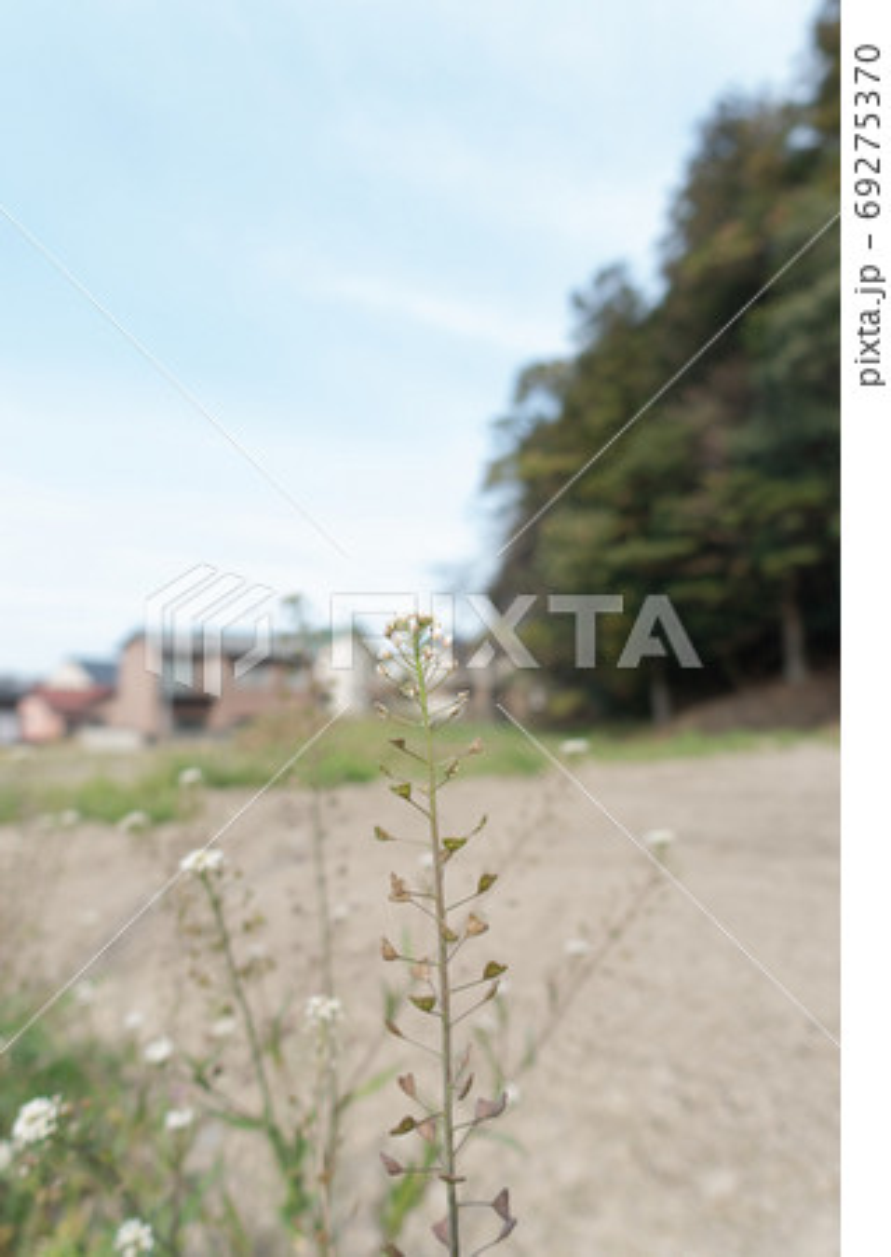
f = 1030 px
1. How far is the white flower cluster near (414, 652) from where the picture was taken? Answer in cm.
23.2 cm.
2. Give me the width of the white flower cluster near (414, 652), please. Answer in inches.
0.7 in.
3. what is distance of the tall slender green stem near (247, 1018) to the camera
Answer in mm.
420 mm.
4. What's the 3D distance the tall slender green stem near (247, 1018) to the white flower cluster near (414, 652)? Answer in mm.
254 mm.
